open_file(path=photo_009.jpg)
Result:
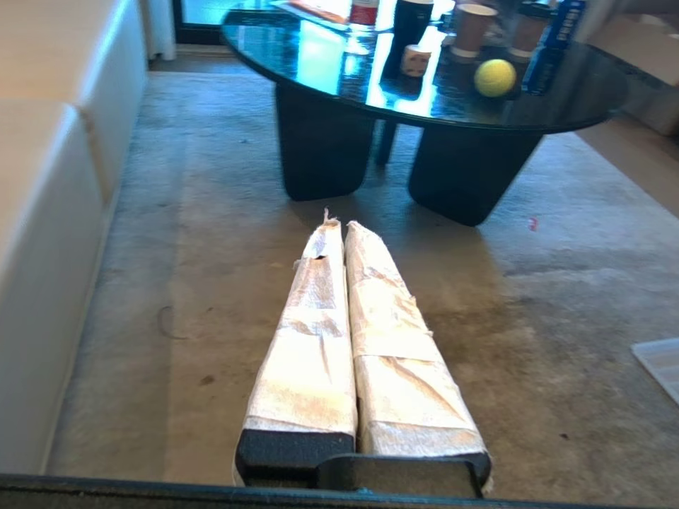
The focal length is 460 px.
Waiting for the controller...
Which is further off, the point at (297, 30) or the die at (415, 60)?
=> The point at (297, 30) is more distant.
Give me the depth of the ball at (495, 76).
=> It's about 87.3 centimetres away.
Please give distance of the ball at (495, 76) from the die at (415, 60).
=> They're about 15.6 centimetres apart.
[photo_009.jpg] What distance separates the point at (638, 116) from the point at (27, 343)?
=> Roughly 247.2 centimetres in a straight line.
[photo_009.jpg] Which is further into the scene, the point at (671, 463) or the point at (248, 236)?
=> I think the point at (248, 236).
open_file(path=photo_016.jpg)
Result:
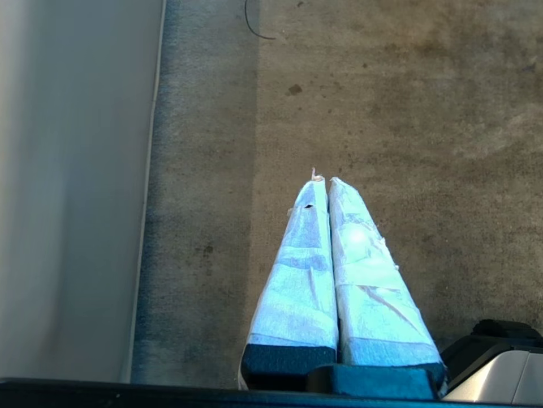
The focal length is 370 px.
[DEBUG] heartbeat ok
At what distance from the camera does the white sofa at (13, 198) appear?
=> Depth: 24.2 centimetres.
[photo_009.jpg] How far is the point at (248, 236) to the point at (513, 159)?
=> roughly 68.6 centimetres
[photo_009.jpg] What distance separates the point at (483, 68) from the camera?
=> Its depth is about 88.8 centimetres.
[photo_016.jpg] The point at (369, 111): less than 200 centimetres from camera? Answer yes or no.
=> Yes
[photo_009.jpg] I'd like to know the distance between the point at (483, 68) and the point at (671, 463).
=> Estimated: 80.2 centimetres.
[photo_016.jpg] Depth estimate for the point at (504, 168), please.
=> Roughly 65.1 centimetres from the viewpoint.
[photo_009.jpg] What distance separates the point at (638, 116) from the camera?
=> Somewhere near 216.1 centimetres.
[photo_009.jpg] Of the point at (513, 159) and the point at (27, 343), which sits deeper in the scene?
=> The point at (513, 159), it's more distant.
